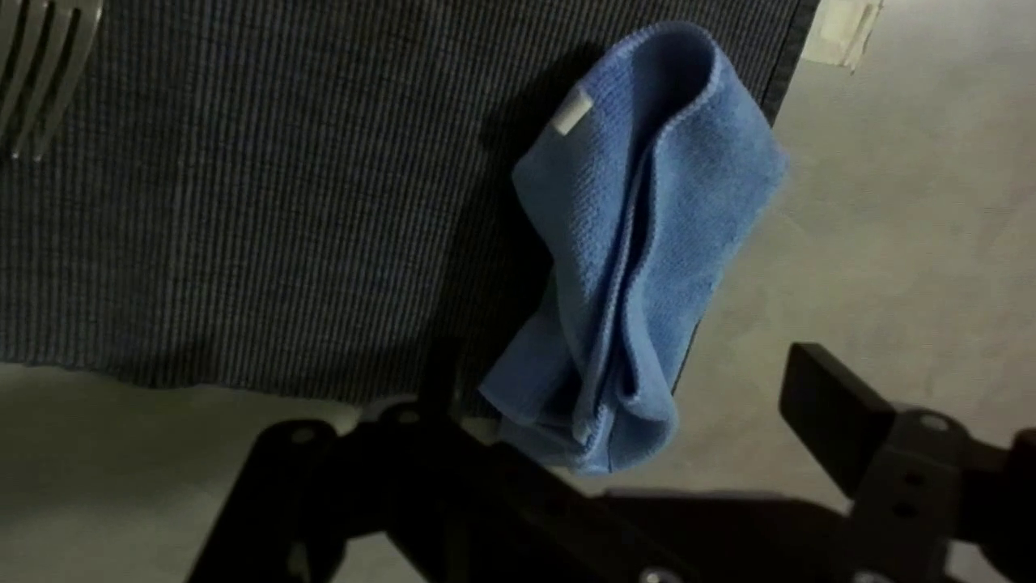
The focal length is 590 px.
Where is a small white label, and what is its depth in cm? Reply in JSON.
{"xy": [573, 111], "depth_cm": 19.0}
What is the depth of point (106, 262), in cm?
20.7
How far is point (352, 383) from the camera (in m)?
0.243
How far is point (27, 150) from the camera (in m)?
0.189
